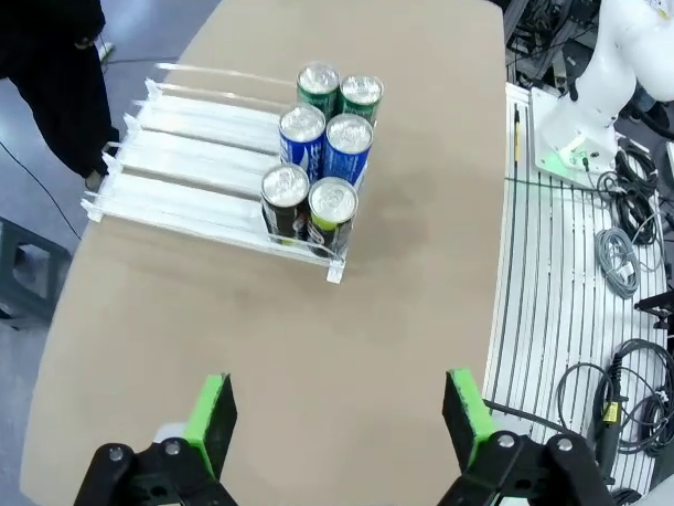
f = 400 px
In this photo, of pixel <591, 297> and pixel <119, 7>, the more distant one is pixel <119, 7>.
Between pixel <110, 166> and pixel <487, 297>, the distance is 58.4 cm.
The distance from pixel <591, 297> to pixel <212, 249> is 70.9 cm.
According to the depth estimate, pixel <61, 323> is 45.8 cm from the camera.
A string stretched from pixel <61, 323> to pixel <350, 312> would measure 40.8 cm.
